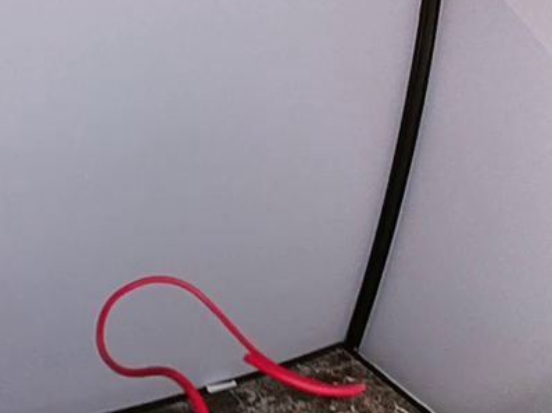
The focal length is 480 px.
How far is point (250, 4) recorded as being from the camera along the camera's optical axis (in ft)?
2.153

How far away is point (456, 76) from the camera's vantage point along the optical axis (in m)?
0.879

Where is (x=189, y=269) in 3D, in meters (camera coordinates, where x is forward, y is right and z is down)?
(0.767, -0.141, 0.104)

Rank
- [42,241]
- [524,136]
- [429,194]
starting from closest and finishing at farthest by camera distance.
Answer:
1. [42,241]
2. [524,136]
3. [429,194]

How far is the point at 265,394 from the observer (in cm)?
88.9

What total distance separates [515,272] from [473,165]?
21.7cm

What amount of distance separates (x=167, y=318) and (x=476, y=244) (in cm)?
59.9

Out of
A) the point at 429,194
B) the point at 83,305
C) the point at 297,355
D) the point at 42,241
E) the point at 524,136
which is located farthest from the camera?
the point at 297,355

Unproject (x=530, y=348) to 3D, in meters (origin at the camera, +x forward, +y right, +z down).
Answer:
(0.785, 0.485, 0.259)

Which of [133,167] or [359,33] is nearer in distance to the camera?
[133,167]

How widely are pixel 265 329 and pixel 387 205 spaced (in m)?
0.372

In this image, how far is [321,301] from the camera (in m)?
1.022

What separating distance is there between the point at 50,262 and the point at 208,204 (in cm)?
26.1

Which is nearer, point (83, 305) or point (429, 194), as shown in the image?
point (83, 305)

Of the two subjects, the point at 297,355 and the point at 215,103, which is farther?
the point at 297,355

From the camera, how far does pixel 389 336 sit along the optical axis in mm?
1075

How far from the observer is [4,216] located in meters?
0.546

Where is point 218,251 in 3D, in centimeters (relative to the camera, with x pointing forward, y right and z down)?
(79.0, -9.6, 7.5)

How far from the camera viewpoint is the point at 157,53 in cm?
60.0

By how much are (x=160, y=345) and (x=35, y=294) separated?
0.257m

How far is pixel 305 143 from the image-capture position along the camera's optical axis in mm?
823

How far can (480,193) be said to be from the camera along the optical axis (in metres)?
0.866

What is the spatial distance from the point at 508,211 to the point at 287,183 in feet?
1.366
